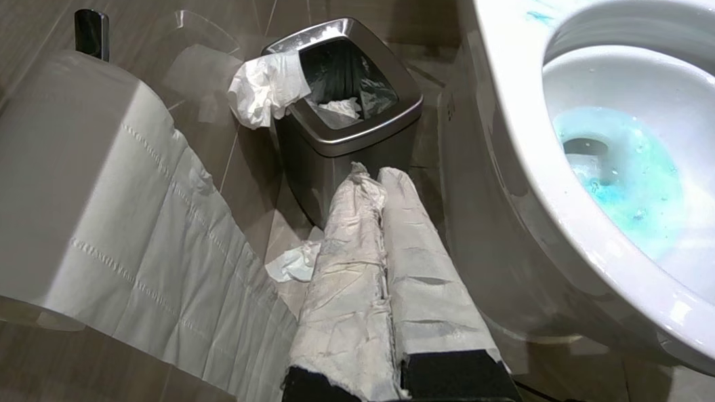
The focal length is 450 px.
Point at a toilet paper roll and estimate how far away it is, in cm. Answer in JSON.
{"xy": [53, 182], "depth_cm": 16.0}
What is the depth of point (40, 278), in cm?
14.8
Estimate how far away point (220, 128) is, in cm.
54.9
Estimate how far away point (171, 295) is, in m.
0.230
